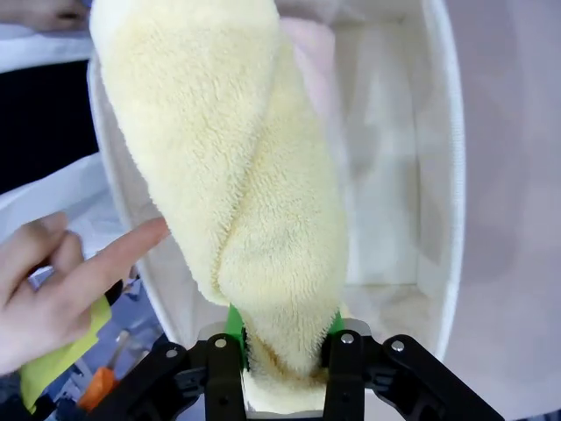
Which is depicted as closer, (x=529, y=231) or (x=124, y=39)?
(x=124, y=39)

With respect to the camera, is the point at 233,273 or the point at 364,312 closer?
the point at 233,273

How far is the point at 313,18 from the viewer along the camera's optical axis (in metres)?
0.211

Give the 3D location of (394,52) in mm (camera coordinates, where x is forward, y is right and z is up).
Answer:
(233, 98, 138)

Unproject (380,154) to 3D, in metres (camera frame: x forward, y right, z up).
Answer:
(0.270, 0.090, 0.054)

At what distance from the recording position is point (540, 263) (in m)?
0.256

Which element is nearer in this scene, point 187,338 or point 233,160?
point 233,160

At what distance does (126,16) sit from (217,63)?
0.112 feet

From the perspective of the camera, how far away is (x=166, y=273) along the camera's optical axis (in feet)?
0.836

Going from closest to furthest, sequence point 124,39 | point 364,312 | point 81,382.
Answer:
point 124,39
point 364,312
point 81,382

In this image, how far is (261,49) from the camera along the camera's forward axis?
0.087 meters

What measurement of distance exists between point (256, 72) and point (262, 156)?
2.6 cm

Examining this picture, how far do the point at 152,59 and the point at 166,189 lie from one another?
4.0cm

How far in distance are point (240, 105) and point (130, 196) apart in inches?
6.63

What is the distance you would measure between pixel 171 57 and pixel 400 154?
23.1cm

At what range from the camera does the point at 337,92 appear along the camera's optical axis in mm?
261

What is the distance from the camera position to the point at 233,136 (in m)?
0.090

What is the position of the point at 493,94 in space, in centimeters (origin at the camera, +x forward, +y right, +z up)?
(21.9, 18.7, 10.6)

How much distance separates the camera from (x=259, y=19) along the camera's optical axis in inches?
3.35

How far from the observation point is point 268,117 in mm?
94

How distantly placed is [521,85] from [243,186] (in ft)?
0.892

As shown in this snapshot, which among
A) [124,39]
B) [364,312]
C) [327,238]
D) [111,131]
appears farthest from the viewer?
[364,312]

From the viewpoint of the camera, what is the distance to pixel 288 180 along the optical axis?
98 mm
